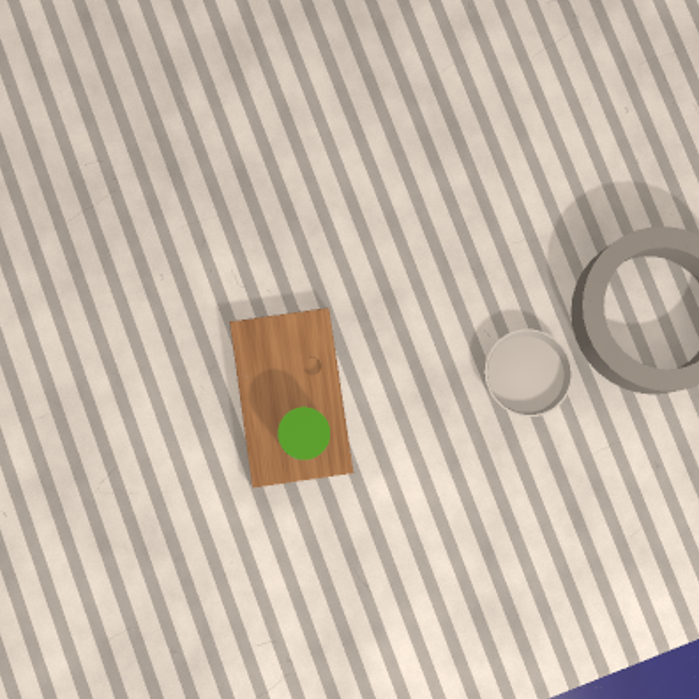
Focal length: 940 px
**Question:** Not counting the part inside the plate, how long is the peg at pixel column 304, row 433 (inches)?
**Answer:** 0.8

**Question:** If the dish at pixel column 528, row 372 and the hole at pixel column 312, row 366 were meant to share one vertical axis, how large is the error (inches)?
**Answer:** 5.3

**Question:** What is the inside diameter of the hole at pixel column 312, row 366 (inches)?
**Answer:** 0.4

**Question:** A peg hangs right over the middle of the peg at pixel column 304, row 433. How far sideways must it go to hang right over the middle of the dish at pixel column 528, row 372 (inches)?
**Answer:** 5.7

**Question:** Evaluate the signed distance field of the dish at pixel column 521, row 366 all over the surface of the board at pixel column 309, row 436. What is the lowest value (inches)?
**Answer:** 3.5

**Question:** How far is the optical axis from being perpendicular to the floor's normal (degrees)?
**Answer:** 82

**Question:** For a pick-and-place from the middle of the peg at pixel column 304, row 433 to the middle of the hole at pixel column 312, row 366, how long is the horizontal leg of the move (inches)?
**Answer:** 1.7

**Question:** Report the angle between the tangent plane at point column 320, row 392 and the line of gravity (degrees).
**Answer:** 90

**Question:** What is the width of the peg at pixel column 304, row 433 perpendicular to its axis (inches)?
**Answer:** 1.2

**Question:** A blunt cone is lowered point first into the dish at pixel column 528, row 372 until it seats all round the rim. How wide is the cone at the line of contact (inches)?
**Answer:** 2.1

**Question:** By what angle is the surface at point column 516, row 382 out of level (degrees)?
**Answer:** 0

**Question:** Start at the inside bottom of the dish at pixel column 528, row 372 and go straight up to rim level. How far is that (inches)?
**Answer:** 0.3

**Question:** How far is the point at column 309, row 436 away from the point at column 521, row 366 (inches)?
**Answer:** 5.7

